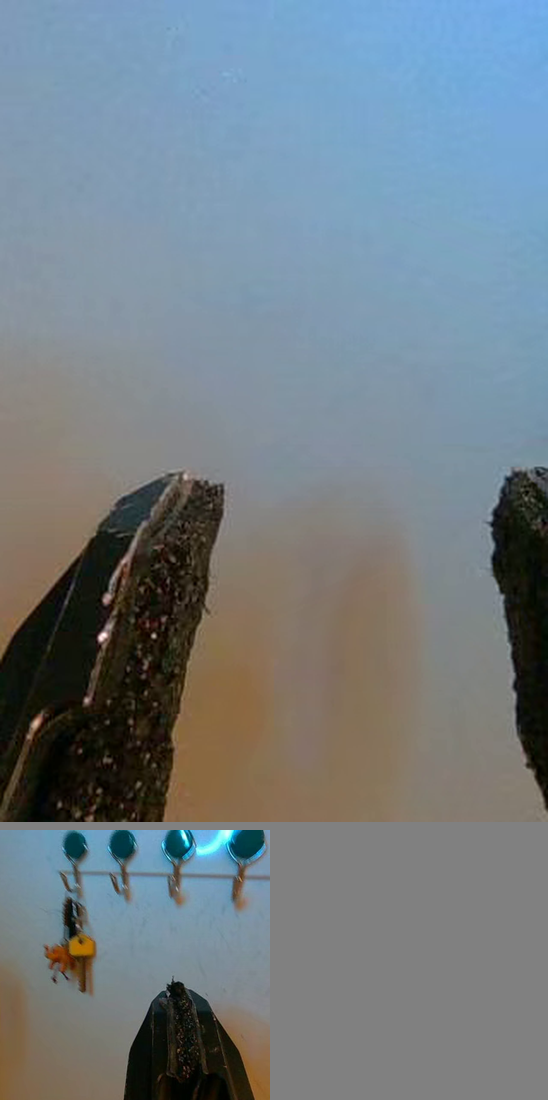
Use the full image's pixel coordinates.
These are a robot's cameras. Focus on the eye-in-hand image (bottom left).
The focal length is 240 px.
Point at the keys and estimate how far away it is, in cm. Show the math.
Position in the image: (76, 951)
Edges: (82, 933), (82, 991)
Size in the image = 991 − 933 = 58 px
Real size ≈ 4.6 cm
Distance from the camera = focal length × real size ÷ size in the image = 240 × 4.6 ÷ 58 = 19.0 cm
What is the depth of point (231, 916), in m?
0.145
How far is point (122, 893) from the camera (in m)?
0.168
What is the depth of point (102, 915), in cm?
17.6
